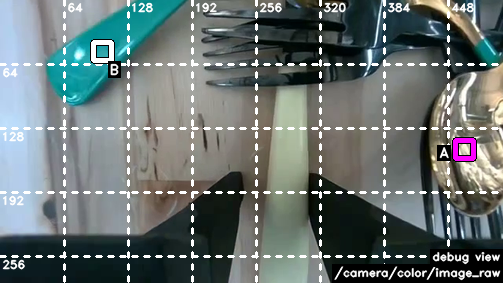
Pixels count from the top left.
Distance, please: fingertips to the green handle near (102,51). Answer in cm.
8.2 centimeters
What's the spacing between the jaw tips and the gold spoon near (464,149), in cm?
6.8 centimeters
